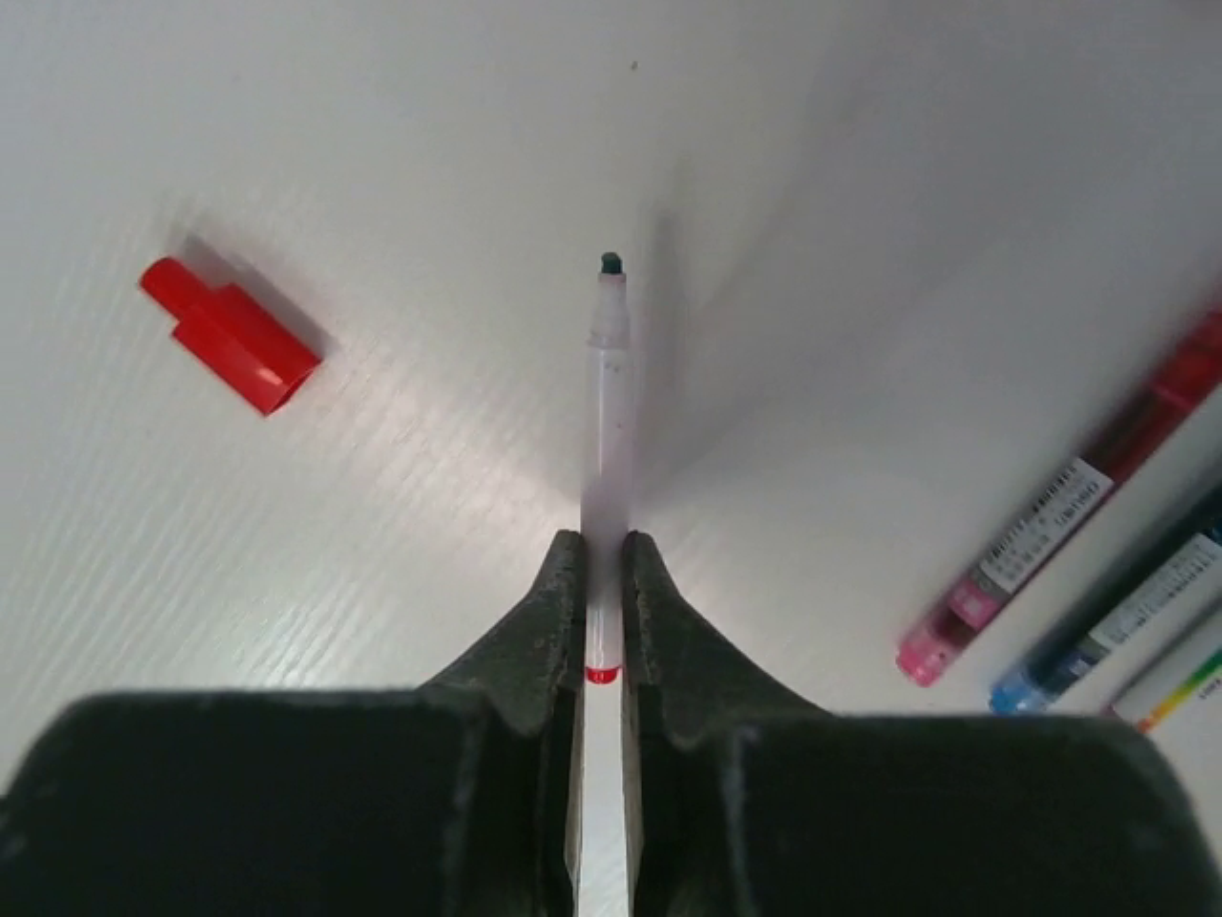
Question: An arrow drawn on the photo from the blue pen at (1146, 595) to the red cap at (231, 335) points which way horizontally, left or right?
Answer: left

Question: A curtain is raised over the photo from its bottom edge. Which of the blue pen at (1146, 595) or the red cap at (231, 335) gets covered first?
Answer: the blue pen

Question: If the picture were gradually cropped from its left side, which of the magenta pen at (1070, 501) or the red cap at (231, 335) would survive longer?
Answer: the magenta pen

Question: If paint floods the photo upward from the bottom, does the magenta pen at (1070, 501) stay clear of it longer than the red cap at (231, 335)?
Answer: no

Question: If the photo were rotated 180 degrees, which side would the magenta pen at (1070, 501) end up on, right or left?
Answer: left

